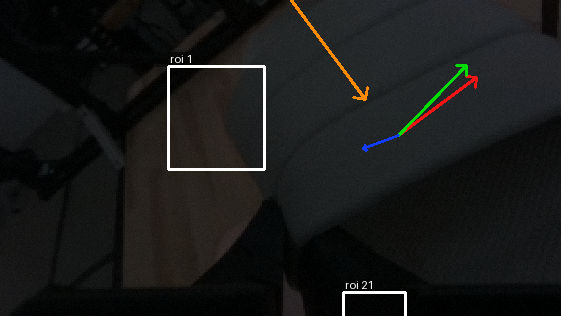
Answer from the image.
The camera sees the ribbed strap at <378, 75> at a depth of 0.086 meters.
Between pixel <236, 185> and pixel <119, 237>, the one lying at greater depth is pixel <119, 237>.
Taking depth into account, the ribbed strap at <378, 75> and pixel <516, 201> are 0.077 meters apart.
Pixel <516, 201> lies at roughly 0.121 meters from the camera.
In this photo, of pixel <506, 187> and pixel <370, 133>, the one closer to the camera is pixel <370, 133>.
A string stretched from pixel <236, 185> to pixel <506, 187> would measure 0.364 meters.
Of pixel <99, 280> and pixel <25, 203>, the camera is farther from pixel <25, 203>.
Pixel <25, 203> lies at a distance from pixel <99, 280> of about 1.926 meters.
